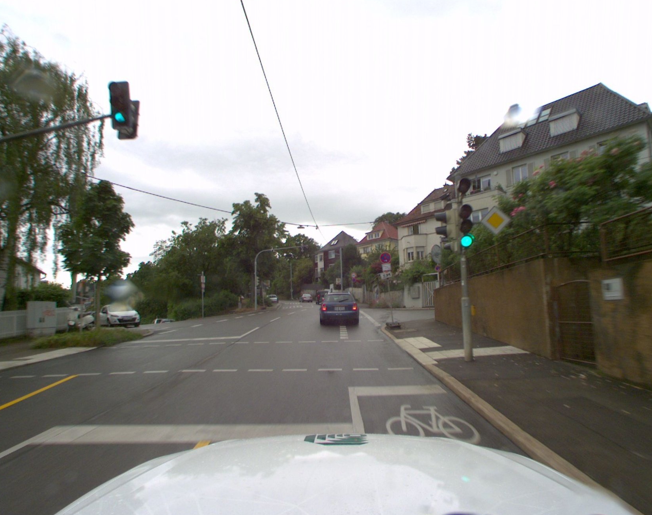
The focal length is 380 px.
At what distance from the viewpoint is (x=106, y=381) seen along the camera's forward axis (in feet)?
22.0

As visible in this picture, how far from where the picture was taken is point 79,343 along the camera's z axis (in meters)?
11.9

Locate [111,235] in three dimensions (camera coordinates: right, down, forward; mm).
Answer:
(-7883, -744, 14275)

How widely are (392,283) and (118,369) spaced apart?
2707 cm

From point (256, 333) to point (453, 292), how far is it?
279 inches

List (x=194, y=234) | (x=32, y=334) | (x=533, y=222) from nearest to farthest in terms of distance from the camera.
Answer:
(x=533, y=222), (x=32, y=334), (x=194, y=234)

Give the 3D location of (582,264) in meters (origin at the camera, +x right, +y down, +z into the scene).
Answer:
(4.88, 0.15, 7.23)

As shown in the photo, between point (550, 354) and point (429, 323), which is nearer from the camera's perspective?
point (550, 354)

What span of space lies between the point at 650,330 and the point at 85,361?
36.3 feet

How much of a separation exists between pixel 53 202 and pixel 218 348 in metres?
11.1

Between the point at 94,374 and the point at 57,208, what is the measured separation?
11.6 metres

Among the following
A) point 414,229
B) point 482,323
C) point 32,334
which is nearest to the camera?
point 482,323

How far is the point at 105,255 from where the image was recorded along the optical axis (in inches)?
520

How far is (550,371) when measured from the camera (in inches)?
235

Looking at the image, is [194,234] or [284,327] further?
[194,234]

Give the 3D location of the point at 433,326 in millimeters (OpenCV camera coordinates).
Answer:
(3825, 2426, 13419)

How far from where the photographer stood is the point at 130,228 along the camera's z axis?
47.5ft

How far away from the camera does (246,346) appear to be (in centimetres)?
1057

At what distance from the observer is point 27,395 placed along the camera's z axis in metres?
5.91

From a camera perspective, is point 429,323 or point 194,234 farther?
point 194,234

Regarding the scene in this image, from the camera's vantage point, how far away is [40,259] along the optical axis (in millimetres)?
14771

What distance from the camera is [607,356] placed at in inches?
220

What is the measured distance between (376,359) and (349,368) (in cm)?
110
